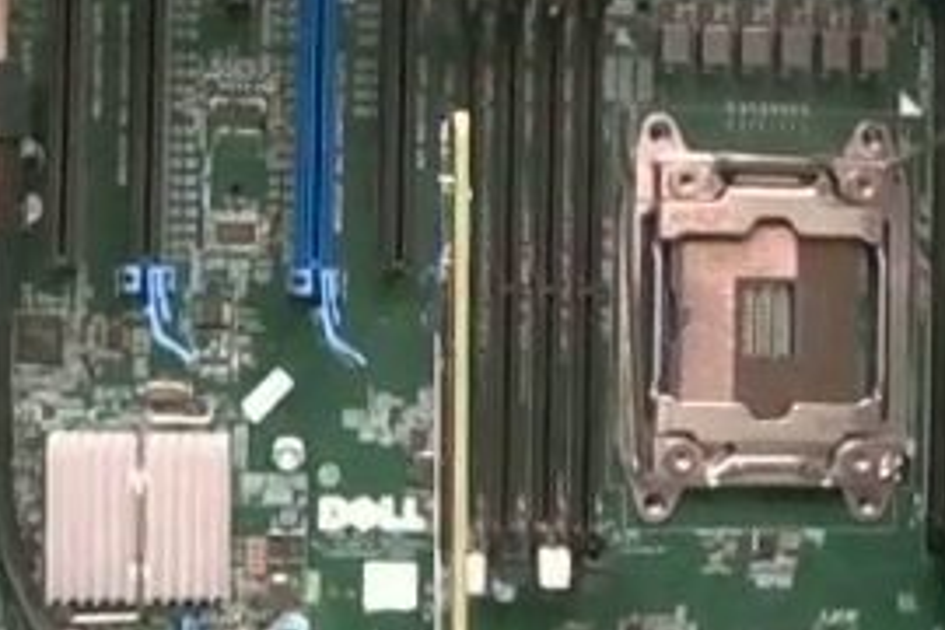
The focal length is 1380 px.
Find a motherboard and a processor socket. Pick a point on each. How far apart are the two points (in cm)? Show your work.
Motherboard: pixel (512, 190), depth: about 34.7 cm
Processor socket: pixel (764, 257), depth: about 35.1 cm
Gap in the image plane: about 6.7 cm
Depth gap = 35.1 - 34.7 = 0.4 cm
Total distance = sqrt(gap in the image plane^2 + depth gap^2) = sqrt(6.7^2 + 0.4^2) = 6.7 cm
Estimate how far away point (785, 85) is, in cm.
35.5
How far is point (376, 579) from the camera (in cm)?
34.5
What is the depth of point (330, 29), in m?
0.340
